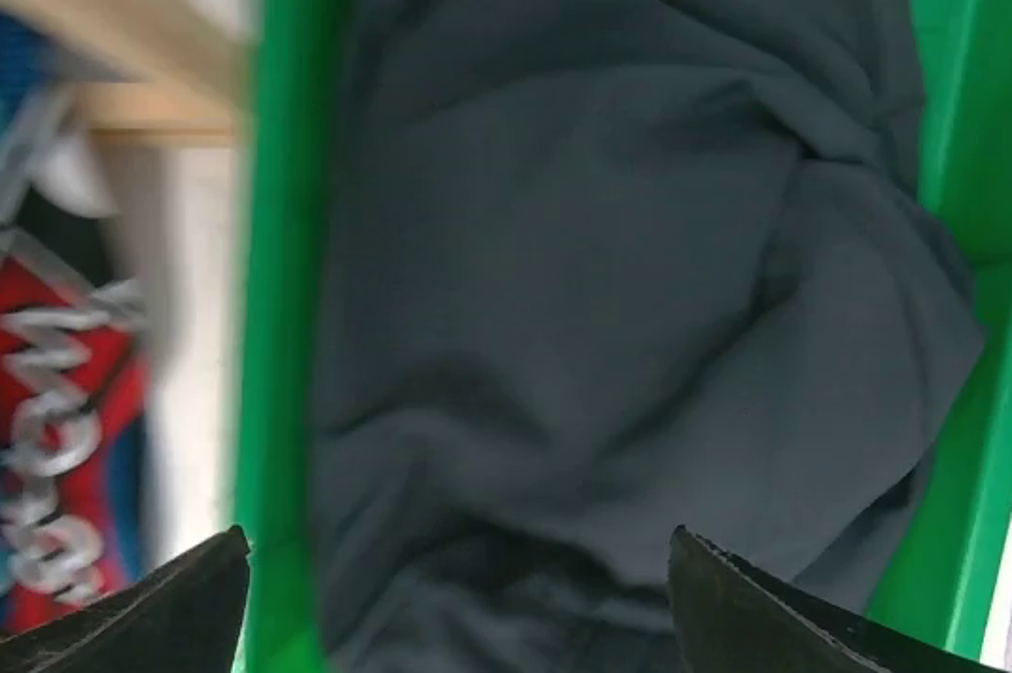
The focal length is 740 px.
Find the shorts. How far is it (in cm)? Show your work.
Location: (621, 314)
Endpoints: (309, 431), (937, 431)
Apparent size = 937 − 309 = 628 px
True size ≈ 21.0 cm
Depth = focal length × true size / apparent size = 740 × 21.0 / 628 = 24.7 cm
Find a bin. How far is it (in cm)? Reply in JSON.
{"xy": [284, 333], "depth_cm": 25.6}
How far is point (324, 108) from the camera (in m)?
0.26
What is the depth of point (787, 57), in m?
0.24
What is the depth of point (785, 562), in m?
0.24
